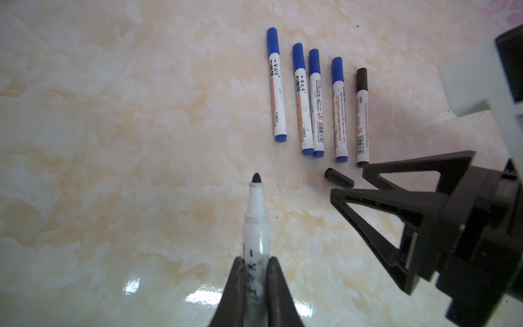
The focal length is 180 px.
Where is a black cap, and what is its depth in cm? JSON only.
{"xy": [361, 78], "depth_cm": 26.1}
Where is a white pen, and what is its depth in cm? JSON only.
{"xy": [256, 223], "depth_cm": 8.3}
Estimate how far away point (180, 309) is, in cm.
16.3
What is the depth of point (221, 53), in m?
0.22
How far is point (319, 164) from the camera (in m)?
0.23
